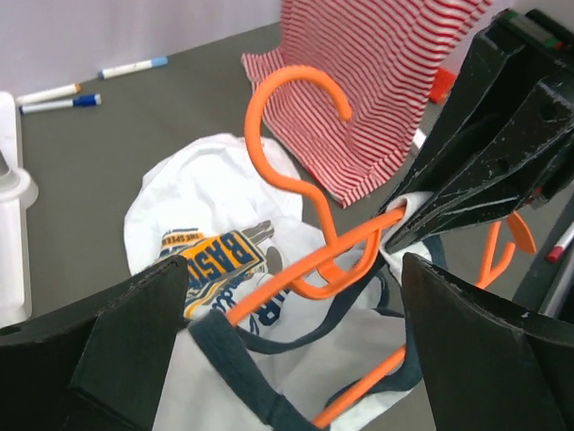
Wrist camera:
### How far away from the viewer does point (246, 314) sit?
6.5 inches.

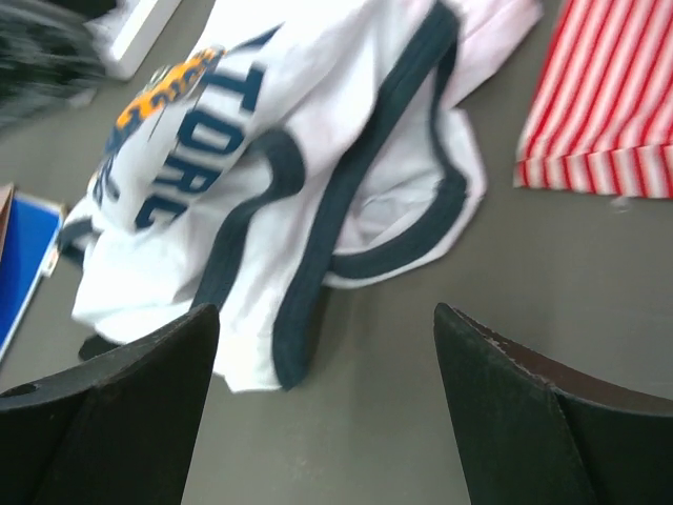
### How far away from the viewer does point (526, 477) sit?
3.1 inches.

